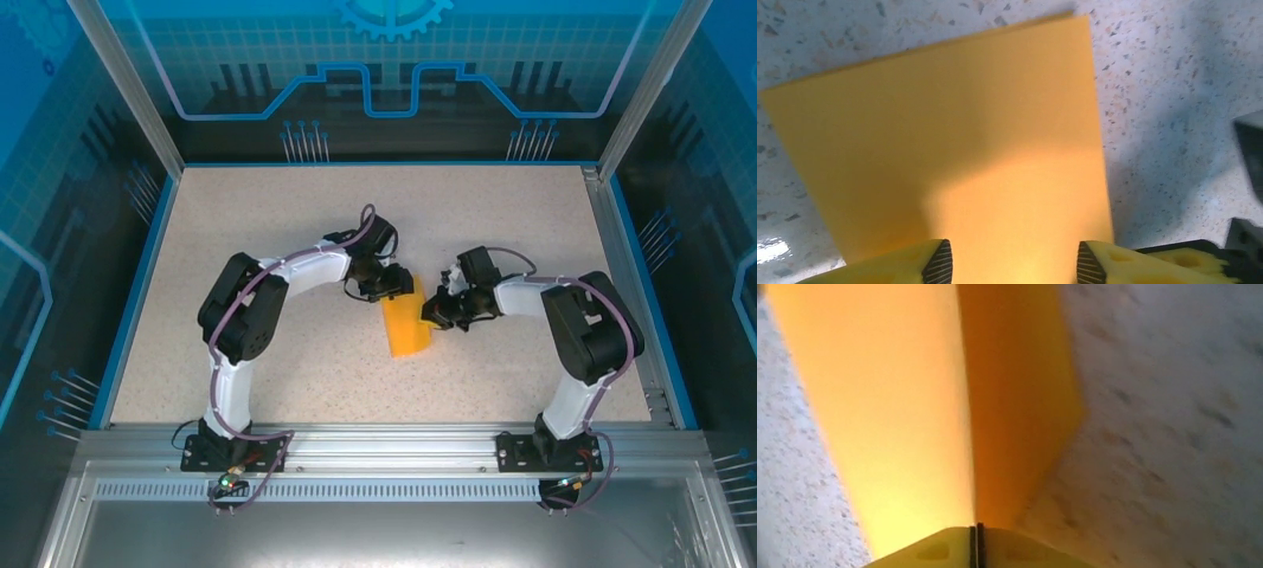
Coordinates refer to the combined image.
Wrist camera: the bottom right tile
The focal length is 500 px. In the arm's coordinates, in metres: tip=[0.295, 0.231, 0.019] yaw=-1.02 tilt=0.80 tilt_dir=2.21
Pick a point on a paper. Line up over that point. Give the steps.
Paper: at (895, 340)
Where the gripper would land: (1017, 523)
Gap right in the picture ≈ -0.035 m
Gap up in the picture ≈ 0.030 m
Picture right, in the arm's axes = (cos(yaw), sin(yaw)) = (cos(-1.02), sin(-1.02)) = (0.523, -0.852)
Picture up, in the arm's axes = (-sin(yaw), cos(yaw)) = (0.852, 0.523)
Move = gap right × picture right + gap up × picture up = -0.035 × (0.523, -0.852) + 0.030 × (0.852, 0.523) = (0.007, 0.046) m
Target = tip + move = (0.295, 0.231) + (0.007, 0.046) = (0.302, 0.277) m
Distance to move = √(0.007² + 0.046²) = 0.047 m
Lined up before the move (within 0.02 m)? 0.047 ≥ 0.02, so no
